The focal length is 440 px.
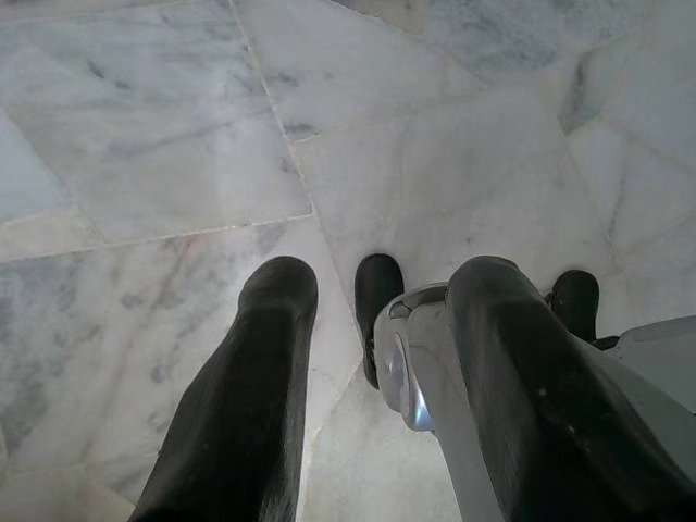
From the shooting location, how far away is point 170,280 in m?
0.612

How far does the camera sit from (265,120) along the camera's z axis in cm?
60.1

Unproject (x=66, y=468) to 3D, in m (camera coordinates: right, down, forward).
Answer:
(-0.402, 0.292, 0.620)

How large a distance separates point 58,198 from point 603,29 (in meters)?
0.792

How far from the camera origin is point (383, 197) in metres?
0.614

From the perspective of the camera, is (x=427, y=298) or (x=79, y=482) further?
(x=79, y=482)

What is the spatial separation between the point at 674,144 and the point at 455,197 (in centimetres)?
32.5

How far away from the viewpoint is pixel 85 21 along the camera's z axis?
1.909 feet

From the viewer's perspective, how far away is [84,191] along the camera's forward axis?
60.1cm

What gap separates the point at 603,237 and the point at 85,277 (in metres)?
0.737

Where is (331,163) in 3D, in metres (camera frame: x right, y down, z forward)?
(-0.025, -0.137, 0.608)

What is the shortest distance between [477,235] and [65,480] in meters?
0.682

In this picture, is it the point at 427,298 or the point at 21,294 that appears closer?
the point at 427,298

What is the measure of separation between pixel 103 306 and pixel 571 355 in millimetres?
665

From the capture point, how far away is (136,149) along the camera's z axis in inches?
23.57

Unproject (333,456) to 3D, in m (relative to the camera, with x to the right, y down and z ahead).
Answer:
(-0.023, 0.279, 0.632)

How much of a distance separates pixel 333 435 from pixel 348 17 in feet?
1.912

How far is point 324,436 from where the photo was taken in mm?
630

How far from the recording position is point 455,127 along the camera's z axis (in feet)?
2.005

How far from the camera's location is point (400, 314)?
349 mm

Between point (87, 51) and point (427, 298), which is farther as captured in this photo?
point (87, 51)
